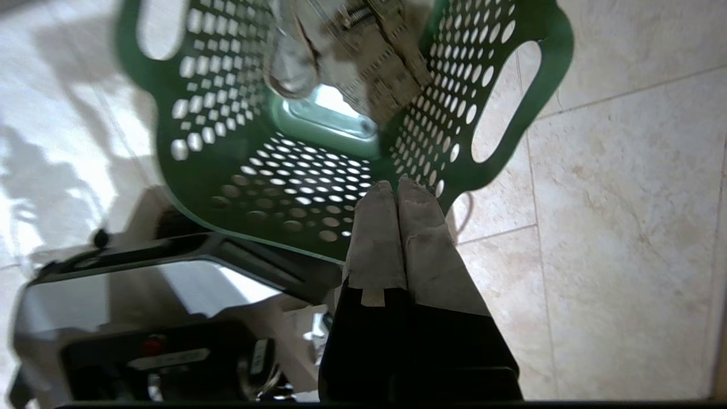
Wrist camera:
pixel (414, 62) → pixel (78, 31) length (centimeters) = 50
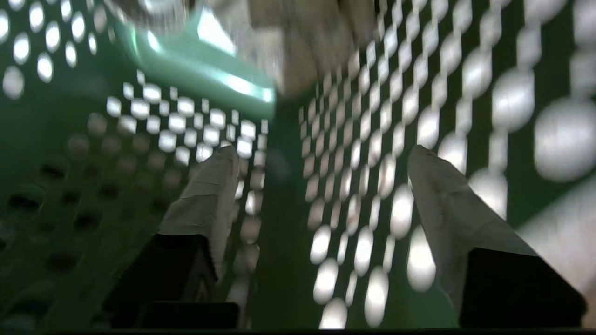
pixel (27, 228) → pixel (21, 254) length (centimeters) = 2
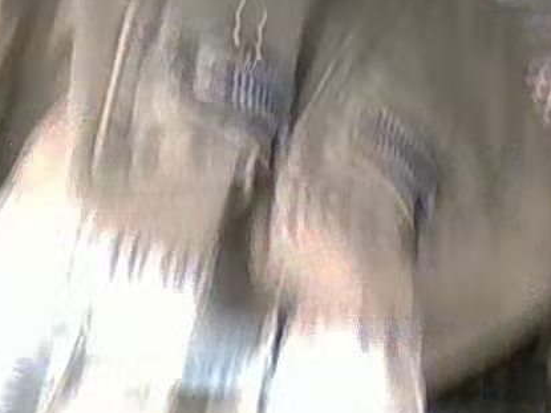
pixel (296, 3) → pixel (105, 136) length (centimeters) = 8
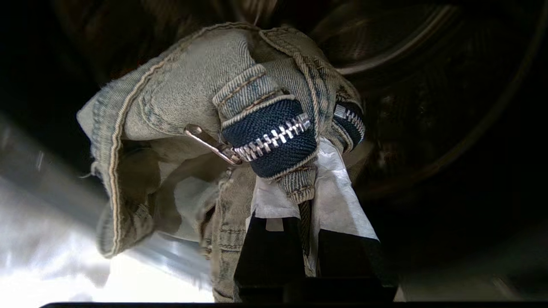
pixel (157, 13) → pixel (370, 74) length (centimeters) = 41
